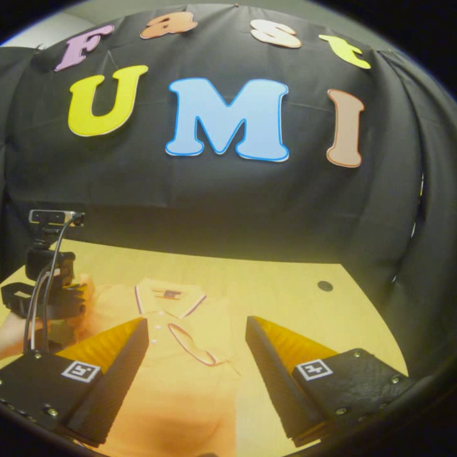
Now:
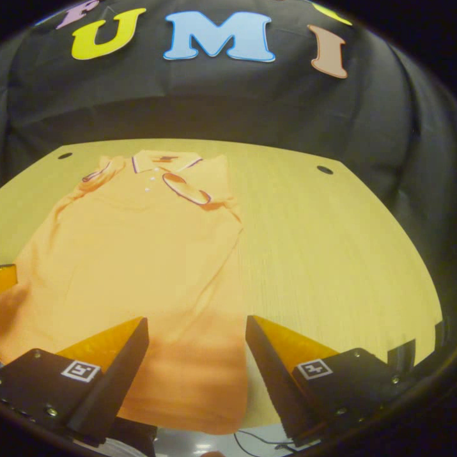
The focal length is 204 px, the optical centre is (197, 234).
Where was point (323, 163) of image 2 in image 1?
[323, 277]
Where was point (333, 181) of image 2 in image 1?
[332, 302]
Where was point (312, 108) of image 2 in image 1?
[319, 214]
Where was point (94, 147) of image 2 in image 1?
[94, 254]
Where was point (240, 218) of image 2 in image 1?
[240, 376]
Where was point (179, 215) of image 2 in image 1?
[186, 377]
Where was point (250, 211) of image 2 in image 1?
[249, 367]
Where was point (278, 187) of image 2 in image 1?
hidden
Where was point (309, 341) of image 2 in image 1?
on the gripper
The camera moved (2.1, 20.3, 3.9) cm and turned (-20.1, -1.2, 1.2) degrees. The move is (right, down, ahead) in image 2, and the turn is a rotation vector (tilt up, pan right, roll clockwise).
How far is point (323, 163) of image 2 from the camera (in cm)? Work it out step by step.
Same point in image 1: (323, 277)
Lens distortion: too large to triangulate
Depth by eye ~ 54.2 cm
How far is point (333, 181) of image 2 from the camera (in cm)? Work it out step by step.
Same point in image 1: (332, 302)
Lens distortion: too large to triangulate
Depth by eye ~ 44.6 cm
